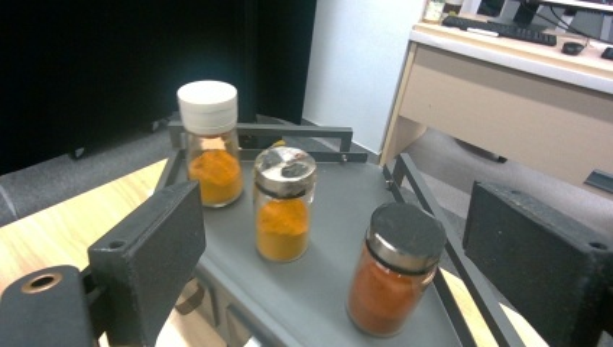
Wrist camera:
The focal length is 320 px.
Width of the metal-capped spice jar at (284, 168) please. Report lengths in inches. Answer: Maybe 2.1 in.
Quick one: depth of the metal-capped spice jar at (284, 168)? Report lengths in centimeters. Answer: Roughly 27.1 cm from the viewpoint.
